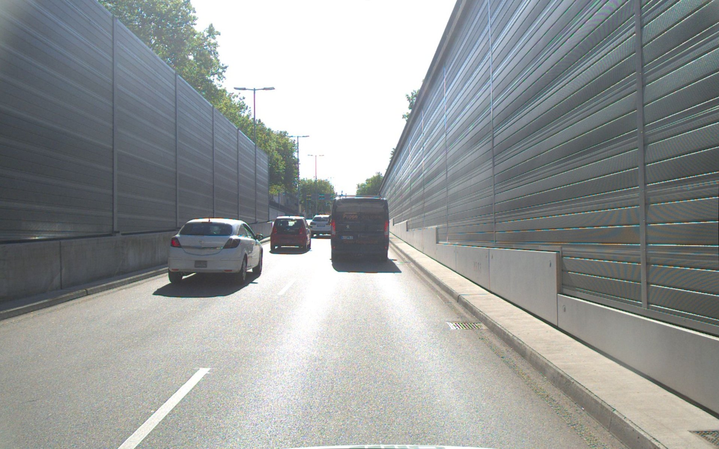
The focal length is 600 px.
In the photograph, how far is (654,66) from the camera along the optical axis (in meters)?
5.29

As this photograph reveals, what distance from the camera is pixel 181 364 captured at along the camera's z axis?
629 cm

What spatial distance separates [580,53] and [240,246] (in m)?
8.46

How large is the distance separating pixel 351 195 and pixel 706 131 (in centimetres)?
1739

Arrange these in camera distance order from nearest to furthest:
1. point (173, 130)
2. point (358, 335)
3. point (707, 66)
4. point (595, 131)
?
1. point (707, 66)
2. point (595, 131)
3. point (358, 335)
4. point (173, 130)

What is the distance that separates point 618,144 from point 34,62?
989cm

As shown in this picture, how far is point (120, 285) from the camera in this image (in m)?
12.8

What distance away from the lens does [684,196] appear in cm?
488

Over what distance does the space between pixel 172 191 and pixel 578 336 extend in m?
14.5

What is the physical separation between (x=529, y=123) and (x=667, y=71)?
406cm

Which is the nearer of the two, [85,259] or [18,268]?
[18,268]

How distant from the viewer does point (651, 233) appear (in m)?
5.41

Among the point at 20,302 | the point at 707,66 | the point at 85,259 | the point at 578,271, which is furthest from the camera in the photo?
the point at 85,259

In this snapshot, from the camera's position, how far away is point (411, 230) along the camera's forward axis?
29.1 meters

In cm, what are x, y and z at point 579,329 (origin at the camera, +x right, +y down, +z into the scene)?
(250, 121, 705)

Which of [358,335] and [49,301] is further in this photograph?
[49,301]

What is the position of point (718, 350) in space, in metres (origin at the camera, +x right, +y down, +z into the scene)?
(2.54, 0.89, 4.35)

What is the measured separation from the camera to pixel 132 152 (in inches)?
611

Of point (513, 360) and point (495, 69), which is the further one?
point (495, 69)

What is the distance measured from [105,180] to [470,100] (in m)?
8.52

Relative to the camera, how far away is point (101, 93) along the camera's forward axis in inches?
538

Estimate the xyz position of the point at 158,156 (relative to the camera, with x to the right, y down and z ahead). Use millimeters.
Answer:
(-5976, -1763, 17464)

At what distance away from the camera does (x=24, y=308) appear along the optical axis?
920 centimetres
